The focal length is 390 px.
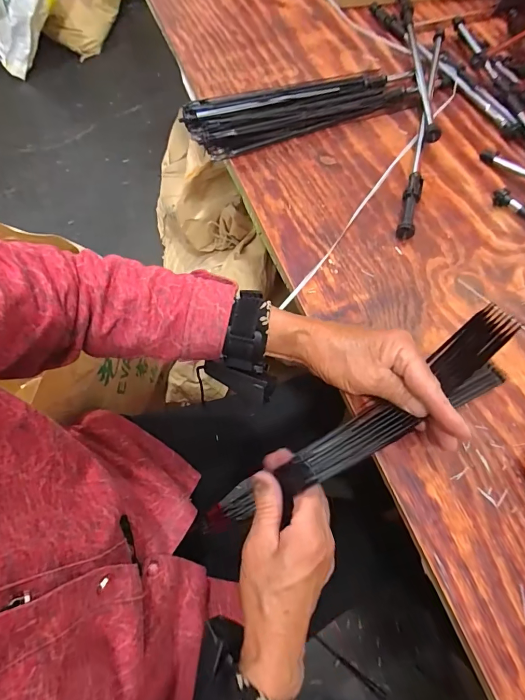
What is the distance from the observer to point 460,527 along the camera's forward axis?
328 millimetres

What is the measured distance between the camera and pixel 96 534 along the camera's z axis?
0.282 meters

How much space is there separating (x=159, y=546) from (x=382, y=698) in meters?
0.863

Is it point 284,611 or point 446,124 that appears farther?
point 446,124

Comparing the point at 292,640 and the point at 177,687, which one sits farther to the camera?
the point at 177,687

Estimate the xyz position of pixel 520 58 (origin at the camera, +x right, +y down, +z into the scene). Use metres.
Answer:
(0.393, -0.445, 0.591)

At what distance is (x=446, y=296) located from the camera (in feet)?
1.386

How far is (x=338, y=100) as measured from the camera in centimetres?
54.3

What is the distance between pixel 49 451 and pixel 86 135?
1.909 m

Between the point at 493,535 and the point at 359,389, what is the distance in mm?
170

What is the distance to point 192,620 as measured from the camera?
0.423 metres

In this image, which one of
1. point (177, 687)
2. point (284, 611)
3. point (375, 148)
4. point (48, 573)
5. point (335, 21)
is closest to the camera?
point (48, 573)

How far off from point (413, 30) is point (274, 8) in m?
0.249

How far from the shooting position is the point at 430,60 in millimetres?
591

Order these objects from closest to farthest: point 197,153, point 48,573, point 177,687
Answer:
point 48,573
point 177,687
point 197,153

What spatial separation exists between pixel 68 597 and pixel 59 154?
2033 mm

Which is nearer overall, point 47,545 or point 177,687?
point 47,545

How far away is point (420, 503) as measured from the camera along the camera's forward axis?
334 mm

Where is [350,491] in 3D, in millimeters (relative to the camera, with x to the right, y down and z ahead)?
(152, 244, 667)

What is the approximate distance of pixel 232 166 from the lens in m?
0.510

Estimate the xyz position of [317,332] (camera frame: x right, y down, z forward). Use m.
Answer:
(0.047, -0.015, 0.331)

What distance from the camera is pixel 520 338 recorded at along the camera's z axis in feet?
1.305

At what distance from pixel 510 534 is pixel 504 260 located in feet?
0.971
